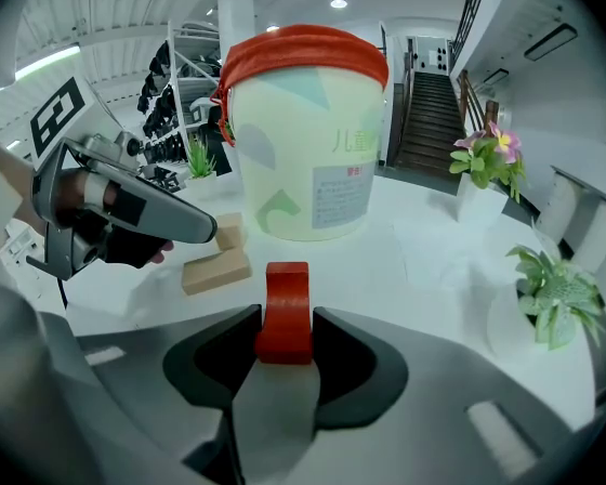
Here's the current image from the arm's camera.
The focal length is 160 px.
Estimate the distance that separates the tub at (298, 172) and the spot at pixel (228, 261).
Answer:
100 mm.
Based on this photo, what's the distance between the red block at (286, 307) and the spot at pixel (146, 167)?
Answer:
3748 mm.
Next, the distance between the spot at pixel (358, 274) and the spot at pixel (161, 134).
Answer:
2440 mm.
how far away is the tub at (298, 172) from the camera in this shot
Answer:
133 mm.
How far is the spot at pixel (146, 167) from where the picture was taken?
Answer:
2068 mm.
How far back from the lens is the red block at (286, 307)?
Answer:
107 mm.
